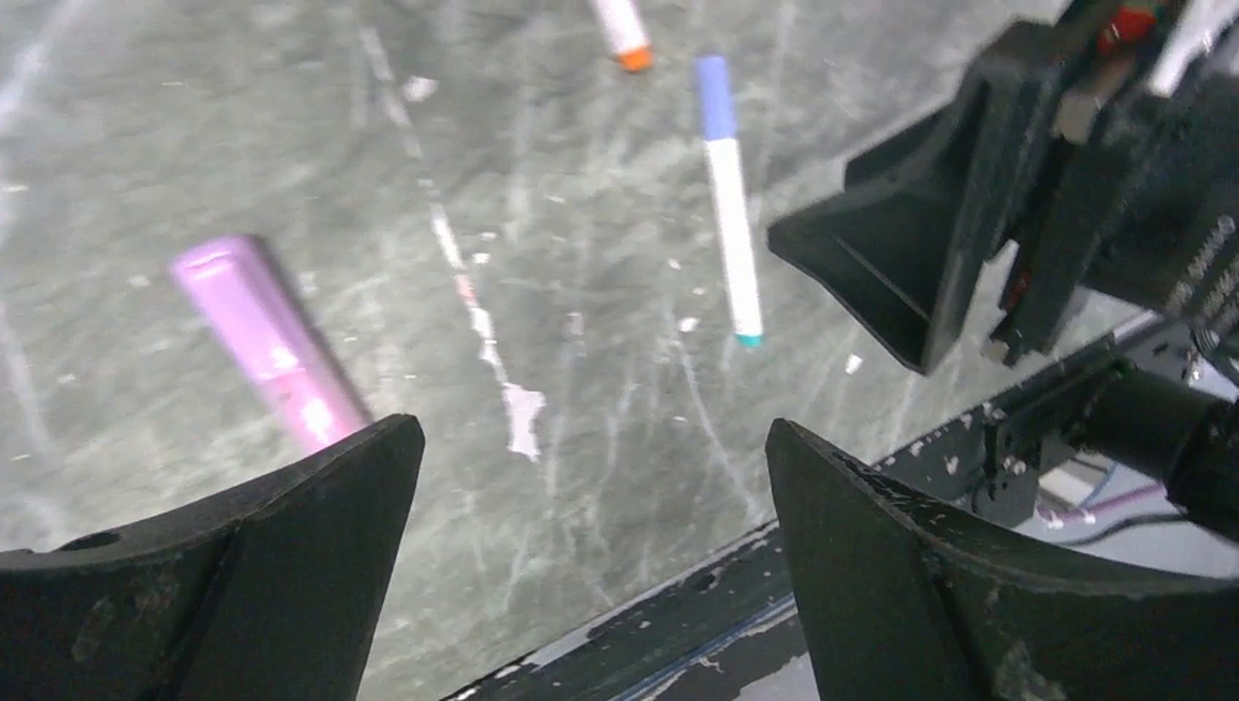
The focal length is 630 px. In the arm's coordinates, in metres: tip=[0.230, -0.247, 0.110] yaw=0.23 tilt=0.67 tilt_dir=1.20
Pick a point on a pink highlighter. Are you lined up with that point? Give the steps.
Pink highlighter: pixel (269, 343)
Where the gripper would land if lowered vertically: (489, 312)
Offset right in the image ≈ -0.074 m
Offset up in the image ≈ 0.002 m
Image right, in the arm's axes = (cos(yaw), sin(yaw)) = (cos(0.23), sin(0.23)) = (0.974, 0.228)
Image up, in the arm's axes = (-sin(yaw), cos(yaw)) = (-0.228, 0.974)
Move = offset right * image right + offset up * image up = -0.074 * (0.974, 0.228) + 0.002 * (-0.228, 0.974) = (-0.073, -0.015) m
New position = tip + move = (0.230, -0.247) + (-0.073, -0.015) = (0.157, -0.262) m
Length of the move = sqrt((-0.073)^2 + (-0.015)^2) = 0.075 m
Lined up (within 0.02 m)? 0.075 >= 0.02, so no
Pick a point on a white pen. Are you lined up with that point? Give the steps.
White pen: pixel (732, 219)
Where the gripper would land if lowered vertically: (489, 312)
Offset right in the image ≈ 0.106 m
Offset up in the image ≈ 0.030 m
Image right, in the arm's axes = (cos(yaw), sin(yaw)) = (cos(0.23), sin(0.23)) = (0.974, 0.228)
Image up, in the arm's axes = (-sin(yaw), cos(yaw)) = (-0.228, 0.974)
Move = offset right * image right + offset up * image up = 0.106 * (0.974, 0.228) + 0.030 * (-0.228, 0.974) = (0.096, 0.053) m
New position = tip + move = (0.230, -0.247) + (0.096, 0.053) = (0.326, -0.194) m
Length of the move = sqrt(0.096^2 + 0.053^2) = 0.110 m
Lined up (within 0.02 m)? 0.110 >= 0.02, so no
